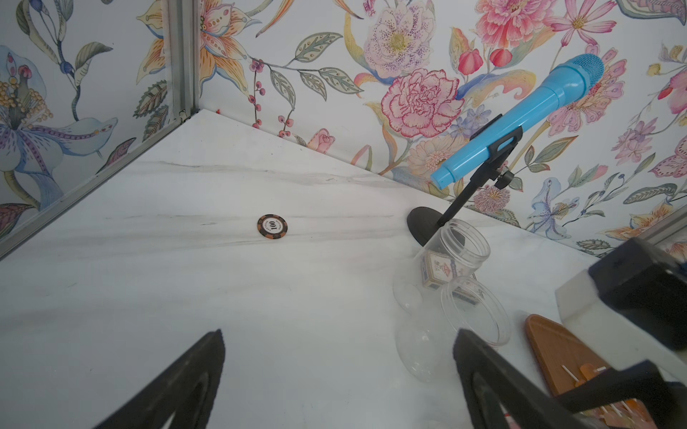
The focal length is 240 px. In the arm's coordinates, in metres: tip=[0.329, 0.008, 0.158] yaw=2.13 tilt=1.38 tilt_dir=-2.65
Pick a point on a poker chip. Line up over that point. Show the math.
Poker chip: pixel (273, 227)
Spot straight below the gripper: below the image
Gap right in the image ~ -0.042 m
Gap up in the image ~ 0.197 m
Image right, in the arm's axes = (cos(yaw), sin(yaw)) = (cos(2.13), sin(2.13)) = (-0.531, 0.848)
Image up, in the arm's axes = (-sin(yaw), cos(yaw)) = (-0.848, -0.531)
Move = gap right * image right + gap up * image up = -0.042 * (-0.531, 0.848) + 0.197 * (-0.848, -0.531) = (-0.145, -0.140) m
New position = tip + move = (0.329, 0.008) + (-0.145, -0.140) = (0.184, -0.132) m
Distance to move = sqrt((-0.145)**2 + (-0.140)**2) = 0.202 m
Lined up to begin with (within 0.02 m)? 0.202 >= 0.02, so no
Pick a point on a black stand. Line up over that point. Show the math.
Black stand: pixel (425, 219)
Spot straight below the gripper: below the image
Gap right in the image ~ 0.218 m
Gap up in the image ~ 0.295 m
Image right, in the arm's axes = (cos(yaw), sin(yaw)) = (cos(2.13), sin(2.13)) = (-0.531, 0.848)
Image up, in the arm's axes = (-sin(yaw), cos(yaw)) = (-0.848, -0.531)
Move = gap right * image right + gap up * image up = 0.218 * (-0.531, 0.848) + 0.295 * (-0.848, -0.531) = (-0.366, 0.028) m
New position = tip + move = (0.329, 0.008) + (-0.366, 0.028) = (-0.037, 0.036) m
Distance to move = sqrt((-0.366)**2 + 0.028**2) = 0.367 m
Lined up to begin with (within 0.02 m)? 0.367 >= 0.02, so no
